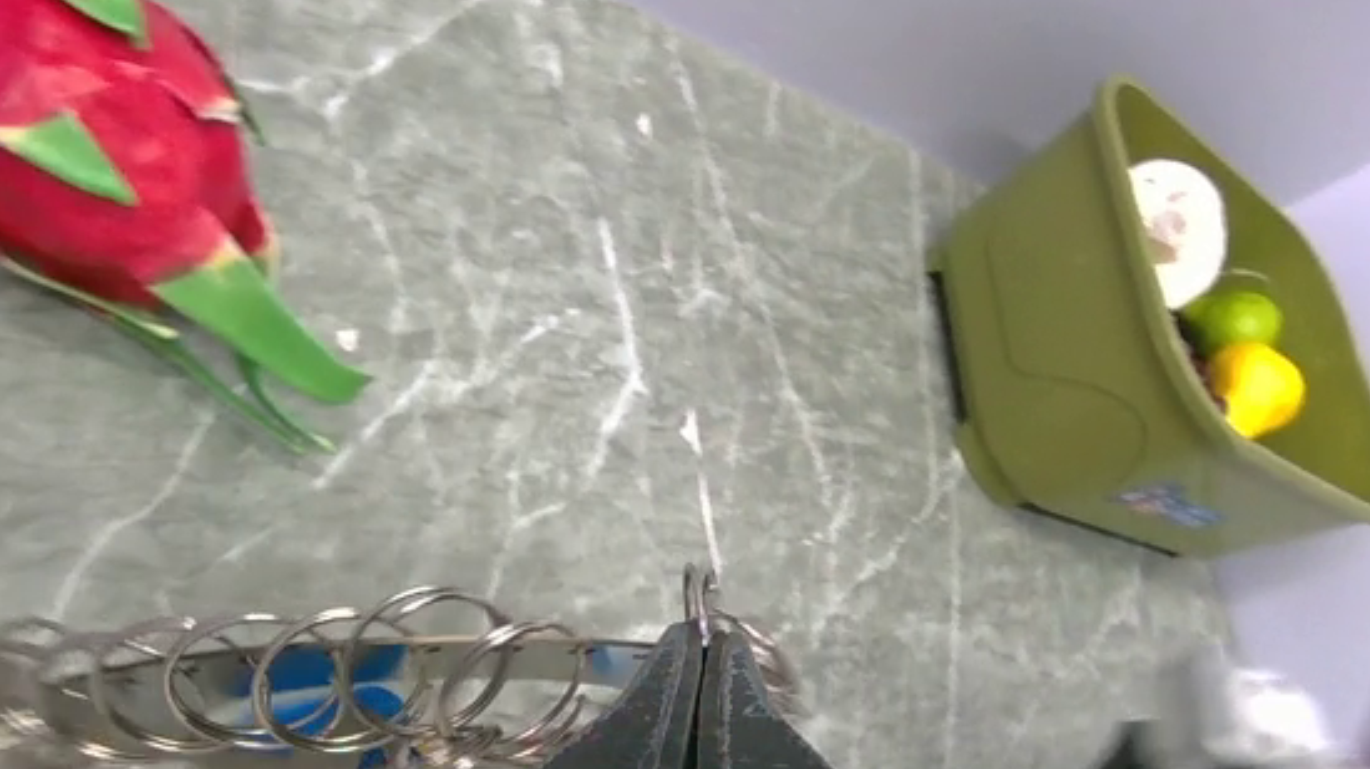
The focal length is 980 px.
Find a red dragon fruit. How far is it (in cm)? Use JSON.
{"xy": [100, 165], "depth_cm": 28.0}
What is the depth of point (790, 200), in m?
0.638
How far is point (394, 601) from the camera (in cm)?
36.4
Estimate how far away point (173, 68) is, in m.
0.295
